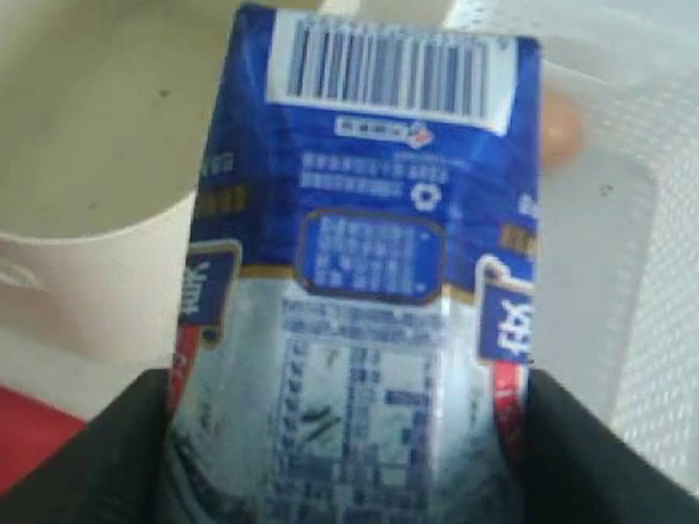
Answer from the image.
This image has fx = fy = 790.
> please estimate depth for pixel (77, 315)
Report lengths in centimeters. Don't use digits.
thirty centimetres
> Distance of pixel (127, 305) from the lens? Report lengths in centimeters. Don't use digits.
twenty-nine centimetres
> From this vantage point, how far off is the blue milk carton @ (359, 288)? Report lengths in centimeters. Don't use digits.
nine centimetres
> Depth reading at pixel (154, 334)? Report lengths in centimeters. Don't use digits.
thirty-three centimetres
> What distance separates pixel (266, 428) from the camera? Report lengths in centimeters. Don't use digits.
nine centimetres
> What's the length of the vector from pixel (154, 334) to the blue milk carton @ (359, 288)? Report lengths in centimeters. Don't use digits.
twenty-six centimetres
